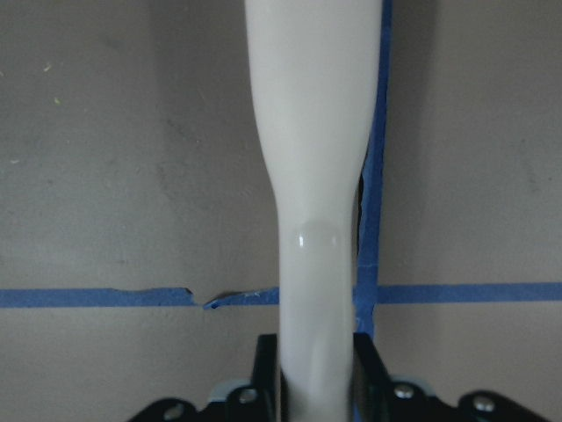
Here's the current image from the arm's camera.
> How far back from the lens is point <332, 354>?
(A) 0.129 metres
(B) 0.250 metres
(A) 0.129 metres
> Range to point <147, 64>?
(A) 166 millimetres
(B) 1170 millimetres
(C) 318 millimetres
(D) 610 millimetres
(A) 166 millimetres
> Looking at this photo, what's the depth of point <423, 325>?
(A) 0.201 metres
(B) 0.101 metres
(A) 0.201 metres
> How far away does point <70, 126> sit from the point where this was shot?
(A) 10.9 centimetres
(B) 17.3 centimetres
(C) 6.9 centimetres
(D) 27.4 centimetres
(B) 17.3 centimetres
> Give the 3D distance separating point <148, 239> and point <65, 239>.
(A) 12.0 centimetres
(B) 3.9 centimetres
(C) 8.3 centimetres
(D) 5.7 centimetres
(B) 3.9 centimetres
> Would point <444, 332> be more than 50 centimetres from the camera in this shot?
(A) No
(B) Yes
(A) No
